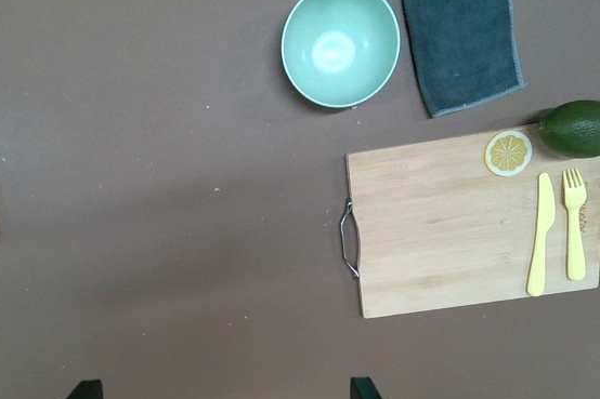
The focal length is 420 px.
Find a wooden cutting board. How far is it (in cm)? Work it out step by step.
Pixel: (446, 226)
Opposite edges: (467, 136), (489, 301)
Size in the image = sqrt((489 - 467)^2 + (301 - 136)^2) = 166 px
True size ≈ 23.4 cm
Depth = focal length * true size / size in the image = 420 * 23.4 / 166 = 59.2 cm
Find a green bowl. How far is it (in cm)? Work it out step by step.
Pixel: (341, 34)
Opposite edges: (282, 44), (399, 44)
Size in the image = 399 - 282 = 117 px
True size ≈ 13.1 cm
Depth = focal length * true size / size in the image = 420 * 13.1 / 117 = 47.0 cm
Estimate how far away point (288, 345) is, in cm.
62.5
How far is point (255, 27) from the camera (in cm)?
51.2
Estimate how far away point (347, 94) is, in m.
0.501
